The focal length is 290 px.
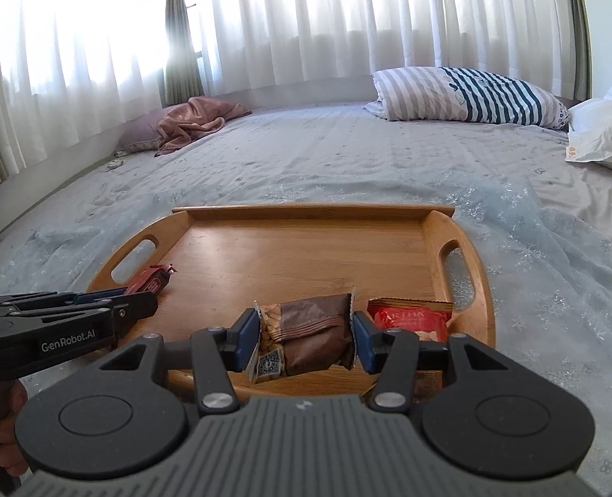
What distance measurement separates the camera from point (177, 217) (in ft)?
1.239

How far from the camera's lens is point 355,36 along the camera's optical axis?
4.000ft

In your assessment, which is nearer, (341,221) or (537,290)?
(537,290)

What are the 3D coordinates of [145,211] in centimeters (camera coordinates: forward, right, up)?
(43.6, -26.5, 6.1)

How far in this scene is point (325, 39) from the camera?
126.3 centimetres

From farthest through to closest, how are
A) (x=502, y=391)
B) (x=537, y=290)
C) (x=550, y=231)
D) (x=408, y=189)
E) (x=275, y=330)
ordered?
(x=408, y=189) > (x=550, y=231) > (x=537, y=290) > (x=275, y=330) > (x=502, y=391)

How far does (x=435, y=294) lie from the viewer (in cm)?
23.1

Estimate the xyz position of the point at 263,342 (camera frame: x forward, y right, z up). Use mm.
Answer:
(128, -19, -42)

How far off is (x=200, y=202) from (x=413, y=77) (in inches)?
38.71

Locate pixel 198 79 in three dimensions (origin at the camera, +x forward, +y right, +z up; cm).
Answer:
(142.3, -61.7, 96.8)

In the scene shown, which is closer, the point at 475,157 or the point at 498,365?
the point at 498,365

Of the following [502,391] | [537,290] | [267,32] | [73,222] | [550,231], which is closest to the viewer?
[502,391]

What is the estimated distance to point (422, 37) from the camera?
3.698ft

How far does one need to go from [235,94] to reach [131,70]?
64.4 cm

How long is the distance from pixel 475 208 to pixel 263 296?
0.934 ft

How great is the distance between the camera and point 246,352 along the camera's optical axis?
0.102 meters

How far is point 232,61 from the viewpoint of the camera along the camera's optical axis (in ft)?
4.641

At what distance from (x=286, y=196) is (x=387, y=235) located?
0.183 metres

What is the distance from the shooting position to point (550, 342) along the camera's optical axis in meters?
0.165

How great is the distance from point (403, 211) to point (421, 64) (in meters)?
1.336

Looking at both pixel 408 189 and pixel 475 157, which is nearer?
pixel 408 189

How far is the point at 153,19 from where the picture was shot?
43.04 inches

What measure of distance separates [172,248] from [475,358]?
13.69 inches
